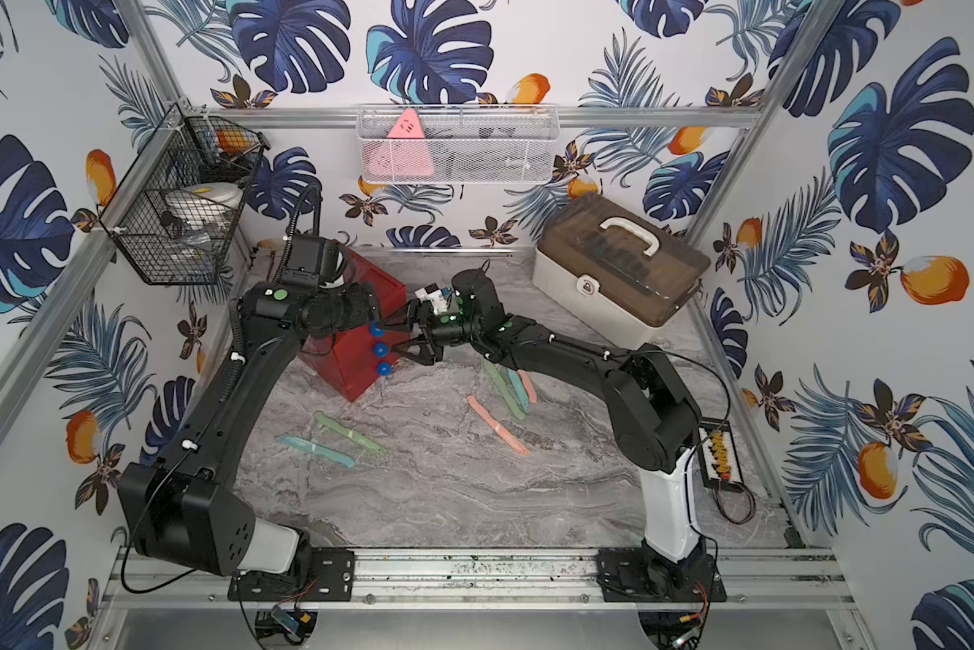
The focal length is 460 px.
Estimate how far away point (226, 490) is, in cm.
44.1
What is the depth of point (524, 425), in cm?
93.2
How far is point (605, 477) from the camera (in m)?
0.868
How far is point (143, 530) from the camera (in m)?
0.422
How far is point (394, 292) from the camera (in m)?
0.861
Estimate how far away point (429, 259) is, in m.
1.235
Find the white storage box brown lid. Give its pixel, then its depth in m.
(596, 250), 0.946 m
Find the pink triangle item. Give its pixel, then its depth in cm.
(405, 158), 89.4 cm
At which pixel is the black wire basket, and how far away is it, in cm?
(175, 218), 83.8 cm
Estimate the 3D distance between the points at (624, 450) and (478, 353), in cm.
25.7
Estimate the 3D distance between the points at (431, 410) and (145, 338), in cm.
56.8
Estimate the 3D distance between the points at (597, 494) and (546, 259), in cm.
50.0
